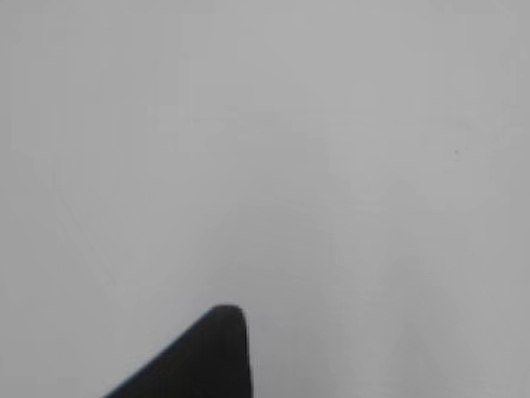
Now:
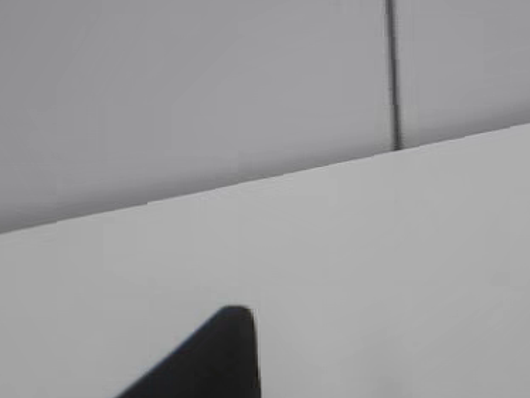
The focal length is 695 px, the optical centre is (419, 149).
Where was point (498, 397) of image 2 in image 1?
[504, 28]
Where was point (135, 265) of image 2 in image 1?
out of view
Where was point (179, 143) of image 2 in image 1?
out of view
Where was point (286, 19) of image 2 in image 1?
out of view
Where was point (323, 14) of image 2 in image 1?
out of view
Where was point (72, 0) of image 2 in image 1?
out of view
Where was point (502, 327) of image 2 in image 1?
[519, 0]
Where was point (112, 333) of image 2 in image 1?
out of view
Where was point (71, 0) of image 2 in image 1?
out of view
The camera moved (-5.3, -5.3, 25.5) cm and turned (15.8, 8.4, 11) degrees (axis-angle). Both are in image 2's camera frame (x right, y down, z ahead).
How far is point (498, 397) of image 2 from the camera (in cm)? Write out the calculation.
Same point in image 1: (504, 28)
Lens distortion: small
Without the rotation = (504, 28) rotated by (-15.8, -8.4, -11) degrees = (395, 216)
Shift in y = 216 - 397 = -181 px
Pixels from centre = 216 - 149 = 67 px
Depth = (focal length × move down - pixels from centre × move ahead) / shift = (695 × (-5.3) - 67 × 25.5) / (-181) = (-3683.5 - 1708.5) / (-181) = -5392 / (-181) = 29.8 cm
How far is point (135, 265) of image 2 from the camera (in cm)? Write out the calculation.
Same point in image 1: out of view, so can't triangulate
Estimated depth ≈ 38.8 cm
